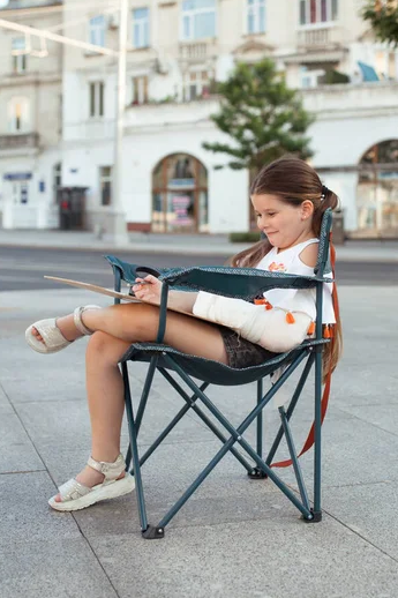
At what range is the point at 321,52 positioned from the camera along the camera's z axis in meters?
36.1

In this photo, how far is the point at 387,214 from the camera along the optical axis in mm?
33381

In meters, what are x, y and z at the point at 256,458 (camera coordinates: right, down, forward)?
(0.19, 0.54, 3.04)

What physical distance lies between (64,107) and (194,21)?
803 centimetres

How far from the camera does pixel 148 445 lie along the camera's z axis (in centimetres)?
435

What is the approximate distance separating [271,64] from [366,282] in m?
14.4

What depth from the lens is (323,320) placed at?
332 centimetres

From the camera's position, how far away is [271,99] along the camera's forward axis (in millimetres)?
28843

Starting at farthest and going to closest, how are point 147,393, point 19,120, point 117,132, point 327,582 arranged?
point 19,120
point 117,132
point 147,393
point 327,582

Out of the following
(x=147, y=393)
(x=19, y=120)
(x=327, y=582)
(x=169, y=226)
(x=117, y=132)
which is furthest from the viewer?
(x=19, y=120)

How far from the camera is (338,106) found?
111 ft

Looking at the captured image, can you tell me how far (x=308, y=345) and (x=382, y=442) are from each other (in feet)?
4.45

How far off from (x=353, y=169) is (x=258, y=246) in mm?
28937

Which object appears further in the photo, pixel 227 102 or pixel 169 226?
pixel 169 226

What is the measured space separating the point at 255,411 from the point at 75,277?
44.8 ft

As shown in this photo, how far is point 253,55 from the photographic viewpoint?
3794cm

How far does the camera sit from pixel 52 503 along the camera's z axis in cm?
330

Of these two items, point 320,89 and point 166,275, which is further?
point 320,89

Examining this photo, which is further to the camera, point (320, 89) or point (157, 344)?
point (320, 89)

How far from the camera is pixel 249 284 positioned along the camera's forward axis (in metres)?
3.04

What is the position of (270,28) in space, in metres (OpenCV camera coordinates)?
(2.99, -11.32, 37.55)

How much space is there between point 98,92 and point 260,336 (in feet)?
135

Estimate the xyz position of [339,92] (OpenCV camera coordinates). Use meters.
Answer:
(5.27, -7.72, 33.67)
